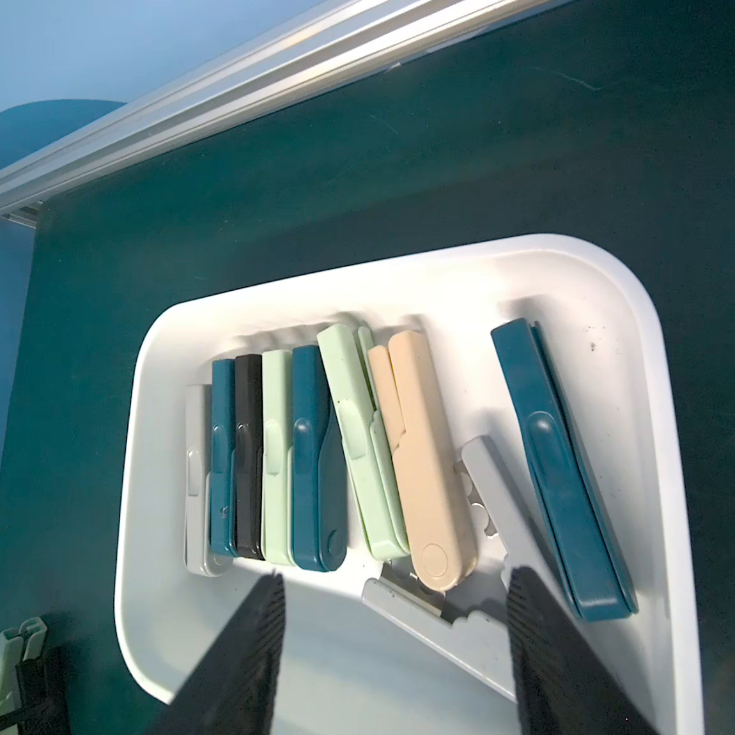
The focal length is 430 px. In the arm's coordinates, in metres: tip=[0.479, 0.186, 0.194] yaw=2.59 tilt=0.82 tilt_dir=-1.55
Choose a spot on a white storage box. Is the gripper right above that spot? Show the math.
White storage box: pixel (646, 307)
Where the gripper would land: (535, 524)
Error right in the image ≈ 0.058 m
Error up in the image ≈ 0.087 m
Image right, in the arm's axes = (cos(yaw), sin(yaw)) = (cos(2.59), sin(2.59)) = (-0.852, 0.524)
Image up, in the arm's axes = (-sin(yaw), cos(yaw)) = (-0.524, -0.852)
Move = error right × image right + error up × image up = 0.058 × (-0.852, 0.524) + 0.087 × (-0.524, -0.852) = (-0.095, -0.044) m
Goal = tip + move = (0.479, 0.186) + (-0.095, -0.044) = (0.384, 0.142) m
Distance to move = √((-0.095)² + (-0.044)²) = 0.105 m
Lined up (within 0.02 m)? 0.105 ≥ 0.02, so no
